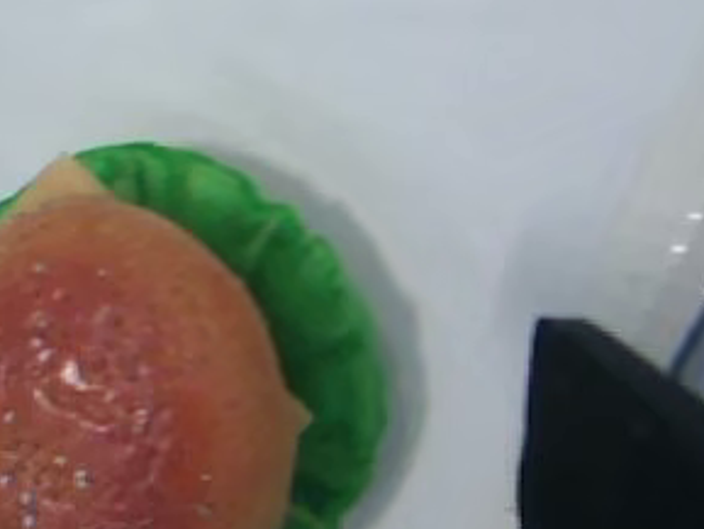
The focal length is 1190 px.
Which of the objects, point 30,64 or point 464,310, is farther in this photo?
point 30,64

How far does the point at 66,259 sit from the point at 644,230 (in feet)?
0.443

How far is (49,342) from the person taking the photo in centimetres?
21.9

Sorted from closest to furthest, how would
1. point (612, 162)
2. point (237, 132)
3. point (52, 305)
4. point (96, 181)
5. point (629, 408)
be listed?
point (629, 408), point (52, 305), point (96, 181), point (612, 162), point (237, 132)

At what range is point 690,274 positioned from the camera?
0.281 metres

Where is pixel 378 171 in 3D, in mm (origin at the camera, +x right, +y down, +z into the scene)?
(7, -23, 299)

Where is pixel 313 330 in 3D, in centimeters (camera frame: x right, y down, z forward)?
(-0.9, 1.5, 27.9)

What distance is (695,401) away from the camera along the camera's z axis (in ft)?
0.340

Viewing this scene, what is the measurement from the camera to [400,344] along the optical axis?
303mm

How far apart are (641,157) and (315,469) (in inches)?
4.10

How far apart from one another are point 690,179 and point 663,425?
19.2 cm

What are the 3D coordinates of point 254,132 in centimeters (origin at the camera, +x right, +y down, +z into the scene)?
(-2.5, -3.4, 30.7)

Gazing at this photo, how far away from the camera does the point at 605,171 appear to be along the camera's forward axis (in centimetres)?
28.6

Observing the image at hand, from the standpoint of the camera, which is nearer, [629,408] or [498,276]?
[629,408]

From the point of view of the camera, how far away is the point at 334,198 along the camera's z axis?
0.994ft

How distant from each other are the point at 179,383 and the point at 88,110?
0.404 feet

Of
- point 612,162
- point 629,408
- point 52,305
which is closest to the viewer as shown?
point 629,408

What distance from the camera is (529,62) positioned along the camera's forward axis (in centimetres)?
28.7

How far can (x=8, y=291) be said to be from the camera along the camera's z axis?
8.91 inches

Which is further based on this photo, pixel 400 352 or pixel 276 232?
pixel 400 352

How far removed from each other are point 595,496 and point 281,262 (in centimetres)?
17.6

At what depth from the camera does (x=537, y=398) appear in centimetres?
12.1
